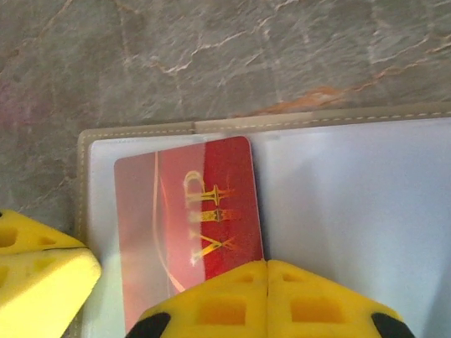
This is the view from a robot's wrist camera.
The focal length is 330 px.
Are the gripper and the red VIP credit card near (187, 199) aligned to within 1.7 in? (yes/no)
Yes.
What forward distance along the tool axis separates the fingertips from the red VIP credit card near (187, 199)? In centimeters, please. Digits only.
3.0
